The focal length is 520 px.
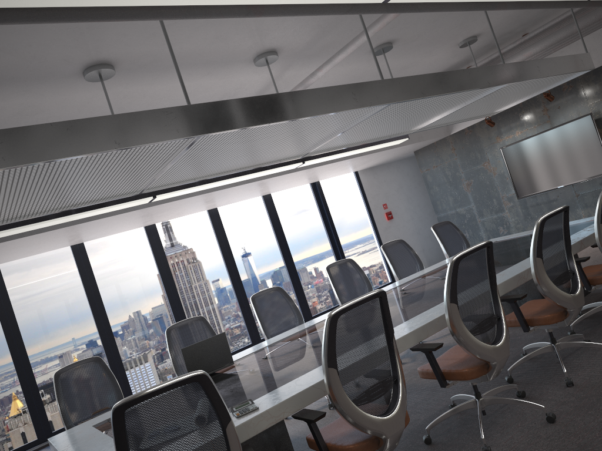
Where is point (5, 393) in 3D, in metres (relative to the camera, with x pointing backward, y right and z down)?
(-6.99, -3.96, 2.25)

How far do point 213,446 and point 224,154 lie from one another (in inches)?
87.6

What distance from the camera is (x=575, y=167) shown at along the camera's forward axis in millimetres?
8074

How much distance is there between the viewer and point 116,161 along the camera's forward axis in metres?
3.08

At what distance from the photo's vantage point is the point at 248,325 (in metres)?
9.03

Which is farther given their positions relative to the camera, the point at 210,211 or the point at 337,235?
the point at 337,235

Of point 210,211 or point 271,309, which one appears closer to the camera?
point 271,309

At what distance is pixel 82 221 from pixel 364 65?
12.8 ft

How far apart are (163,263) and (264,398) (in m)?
5.93

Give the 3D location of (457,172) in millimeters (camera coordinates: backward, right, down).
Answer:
(-10009, 3008, -1010)

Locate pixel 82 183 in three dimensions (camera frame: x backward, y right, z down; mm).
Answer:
(-3326, -1397, -268)

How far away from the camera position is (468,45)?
22.8 feet

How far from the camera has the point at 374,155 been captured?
9.09 m

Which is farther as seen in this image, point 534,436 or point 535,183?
point 535,183

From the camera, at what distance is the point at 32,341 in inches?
286

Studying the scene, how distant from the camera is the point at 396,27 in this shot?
5554mm

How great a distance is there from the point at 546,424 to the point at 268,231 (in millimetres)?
6919

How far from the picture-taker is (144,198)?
5.44 meters

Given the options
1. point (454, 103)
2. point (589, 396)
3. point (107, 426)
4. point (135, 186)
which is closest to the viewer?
point (589, 396)

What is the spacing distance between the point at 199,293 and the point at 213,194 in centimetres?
220

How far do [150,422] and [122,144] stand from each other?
57.2 inches

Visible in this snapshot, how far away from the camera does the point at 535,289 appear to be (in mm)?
5145

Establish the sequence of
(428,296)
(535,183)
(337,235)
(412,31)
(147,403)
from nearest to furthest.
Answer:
1. (147,403)
2. (428,296)
3. (412,31)
4. (535,183)
5. (337,235)
